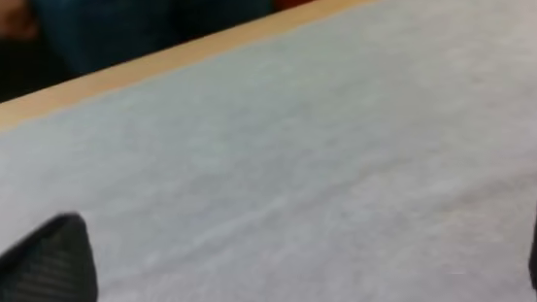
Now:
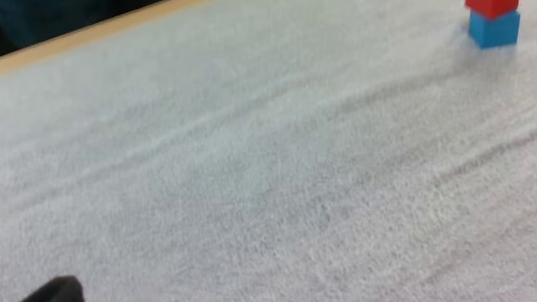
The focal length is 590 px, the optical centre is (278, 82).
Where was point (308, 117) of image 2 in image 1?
[399, 212]
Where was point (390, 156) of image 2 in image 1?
[498, 284]
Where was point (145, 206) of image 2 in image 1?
out of view
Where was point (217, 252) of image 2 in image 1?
out of view
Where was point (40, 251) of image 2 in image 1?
out of view
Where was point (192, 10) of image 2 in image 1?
[261, 43]
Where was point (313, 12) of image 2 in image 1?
[398, 63]
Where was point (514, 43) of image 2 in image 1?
out of view
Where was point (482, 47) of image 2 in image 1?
out of view
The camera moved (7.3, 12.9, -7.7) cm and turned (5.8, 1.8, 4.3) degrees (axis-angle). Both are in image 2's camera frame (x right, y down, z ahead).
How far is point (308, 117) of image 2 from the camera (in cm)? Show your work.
Match in image 1: (399, 212)
Lens distortion: small
Without the rotation = (399, 212) rotated by (-5.8, -1.8, -4.3) degrees = (395, 266)
Disparity in y = 266 − 117 = 149 px
Pixels from centre = 266 − 82 = 184 px
Depth = (focal length × move down − pixels from centre × move ahead) / disparity = (590 × 12.9 − 184 × (-7.7)) / 149 = (7611 − (-1416.8)) / 149 = 9027.8 / 149 = 60.6 cm
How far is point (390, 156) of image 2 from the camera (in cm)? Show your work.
Match in image 1: (498, 284)
Lens distortion: small
Without the rotation = (498, 284) rotated by (-5.8, -1.8, -4.3) degrees = (502, 333)
Disparity in y = 333 − 156 = 177 px
Pixels from centre = 333 − 82 = 251 px
Depth = (focal length × move down − pixels from centre × move ahead) / disparity = (590 × 12.9 − 251 × (-7.7)) / 177 = (7611 − (-1932.7)) / 177 = 9543.7 / 177 = 53.9 cm
